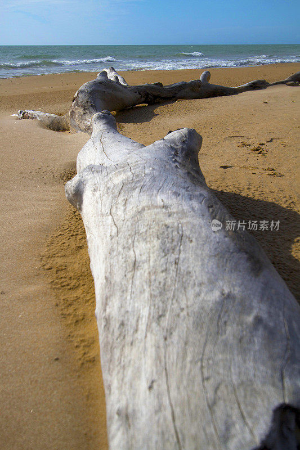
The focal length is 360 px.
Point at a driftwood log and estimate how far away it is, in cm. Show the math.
Position in the image: (132, 96)
Edge pixels: (17, 114), (299, 73)
Span in the image = sqrt((299 - 17)^2 + (114 - 73)^2) = 285 px
Real span: about 330.0 cm
Distance from the camera = focal length * real span / span in the image = 360 * 330.0 / 285 = 416.8 cm
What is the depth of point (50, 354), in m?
1.68
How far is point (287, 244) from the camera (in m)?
2.11
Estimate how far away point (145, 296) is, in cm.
152.9
